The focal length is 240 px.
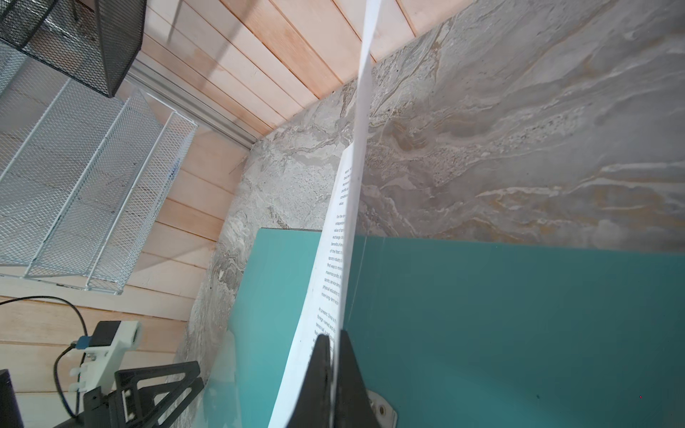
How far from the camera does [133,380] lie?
0.829 feet

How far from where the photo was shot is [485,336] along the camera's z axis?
0.130 meters

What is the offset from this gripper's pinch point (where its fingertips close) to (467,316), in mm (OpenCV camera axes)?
(83, 7, 45)

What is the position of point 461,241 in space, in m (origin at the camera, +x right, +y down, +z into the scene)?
(0.089, 0.020, 0.156)

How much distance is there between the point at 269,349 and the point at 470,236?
23.0 centimetres

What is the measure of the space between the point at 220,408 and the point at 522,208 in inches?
14.48

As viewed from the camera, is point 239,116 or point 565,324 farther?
point 239,116

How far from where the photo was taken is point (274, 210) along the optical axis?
0.385 meters

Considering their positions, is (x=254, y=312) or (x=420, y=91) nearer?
(x=420, y=91)

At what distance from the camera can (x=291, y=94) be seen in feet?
1.548

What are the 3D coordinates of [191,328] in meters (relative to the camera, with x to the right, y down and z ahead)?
(-0.262, 0.218, 0.469)

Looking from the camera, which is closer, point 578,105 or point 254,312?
point 578,105

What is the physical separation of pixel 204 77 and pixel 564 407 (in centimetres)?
63.5

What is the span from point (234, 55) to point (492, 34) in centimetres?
39.8

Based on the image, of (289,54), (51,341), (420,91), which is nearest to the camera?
(420,91)

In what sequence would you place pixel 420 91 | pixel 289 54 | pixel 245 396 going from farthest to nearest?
pixel 289 54
pixel 245 396
pixel 420 91

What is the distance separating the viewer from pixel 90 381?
27.0 centimetres

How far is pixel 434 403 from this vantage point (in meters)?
0.136

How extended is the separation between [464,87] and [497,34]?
0.149ft

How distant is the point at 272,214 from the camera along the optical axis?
385 mm

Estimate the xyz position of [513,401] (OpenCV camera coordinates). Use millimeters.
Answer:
(89, 85, 113)

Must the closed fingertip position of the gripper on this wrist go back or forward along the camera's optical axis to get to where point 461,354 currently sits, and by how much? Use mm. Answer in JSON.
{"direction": "forward", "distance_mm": 40}

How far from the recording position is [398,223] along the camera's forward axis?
7.92 inches

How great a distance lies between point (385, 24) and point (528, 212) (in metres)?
0.286

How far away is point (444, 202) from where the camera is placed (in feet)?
0.582

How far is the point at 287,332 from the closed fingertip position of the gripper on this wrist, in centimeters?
17.9

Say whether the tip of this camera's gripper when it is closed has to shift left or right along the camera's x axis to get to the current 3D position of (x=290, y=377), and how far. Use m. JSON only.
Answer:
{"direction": "left", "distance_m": 0.029}
